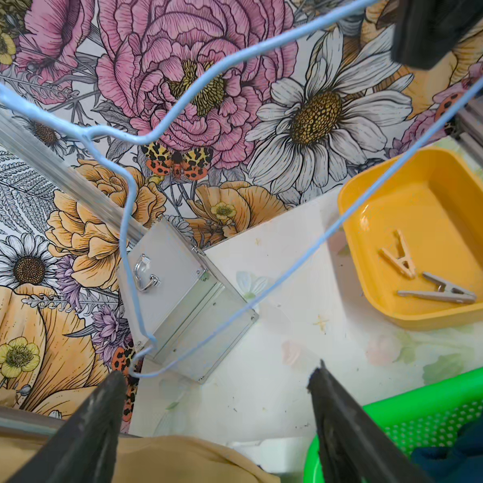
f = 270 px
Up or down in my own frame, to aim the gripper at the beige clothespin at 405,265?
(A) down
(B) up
(A) down
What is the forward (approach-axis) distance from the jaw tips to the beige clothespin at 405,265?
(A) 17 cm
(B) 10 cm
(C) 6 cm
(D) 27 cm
(D) 27 cm
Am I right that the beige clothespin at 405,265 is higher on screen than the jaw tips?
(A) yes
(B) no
(A) yes
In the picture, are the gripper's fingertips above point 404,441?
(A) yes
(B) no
(A) yes
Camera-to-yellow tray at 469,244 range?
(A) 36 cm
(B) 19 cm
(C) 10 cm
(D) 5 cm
(A) 36 cm
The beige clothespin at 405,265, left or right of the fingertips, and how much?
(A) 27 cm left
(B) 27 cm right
(B) 27 cm right
